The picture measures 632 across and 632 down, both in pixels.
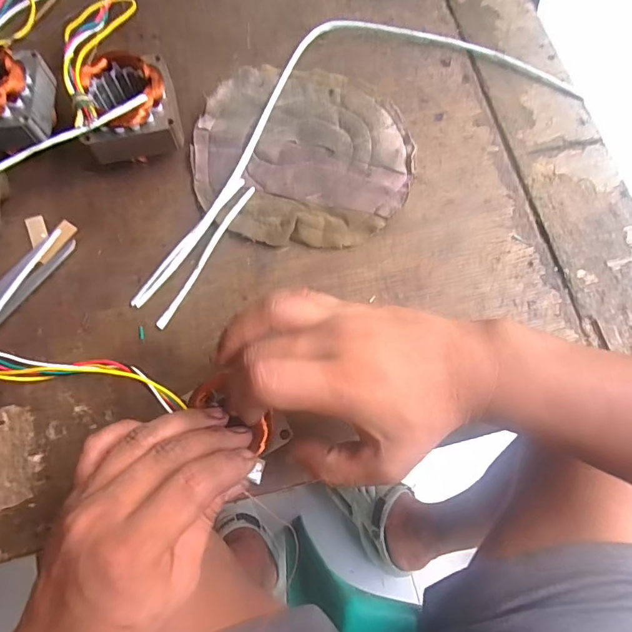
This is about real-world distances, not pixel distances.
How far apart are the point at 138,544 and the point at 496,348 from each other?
201mm

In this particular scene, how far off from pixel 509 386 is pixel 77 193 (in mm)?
357

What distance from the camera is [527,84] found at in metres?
0.414

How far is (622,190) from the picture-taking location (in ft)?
1.248

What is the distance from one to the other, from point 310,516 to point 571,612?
0.580 metres

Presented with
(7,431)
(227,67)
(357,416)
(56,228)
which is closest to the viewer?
(357,416)

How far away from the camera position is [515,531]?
46.5cm

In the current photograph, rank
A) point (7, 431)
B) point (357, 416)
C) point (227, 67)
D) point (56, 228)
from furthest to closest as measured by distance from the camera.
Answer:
1. point (227, 67)
2. point (56, 228)
3. point (7, 431)
4. point (357, 416)

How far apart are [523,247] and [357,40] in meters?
0.254

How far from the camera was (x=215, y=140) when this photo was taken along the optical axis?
0.373m

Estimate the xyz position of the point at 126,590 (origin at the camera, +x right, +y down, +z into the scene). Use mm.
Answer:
(-84, 121, 194)

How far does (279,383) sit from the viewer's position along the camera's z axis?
201 mm

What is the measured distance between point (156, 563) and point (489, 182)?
0.365 m

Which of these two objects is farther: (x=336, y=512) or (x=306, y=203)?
(x=336, y=512)

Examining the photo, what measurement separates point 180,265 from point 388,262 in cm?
16.3

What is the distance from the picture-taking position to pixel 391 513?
2.594ft

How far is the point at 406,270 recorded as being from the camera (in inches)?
13.91

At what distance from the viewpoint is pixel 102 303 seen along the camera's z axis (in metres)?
0.338

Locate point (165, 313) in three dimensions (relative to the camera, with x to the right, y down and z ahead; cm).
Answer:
(-11.4, -0.2, 33.2)

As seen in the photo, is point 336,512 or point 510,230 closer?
point 510,230

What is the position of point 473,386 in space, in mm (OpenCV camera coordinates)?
(83, 37, 232)

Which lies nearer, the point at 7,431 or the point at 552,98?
the point at 7,431

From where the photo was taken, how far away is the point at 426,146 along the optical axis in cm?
38.8
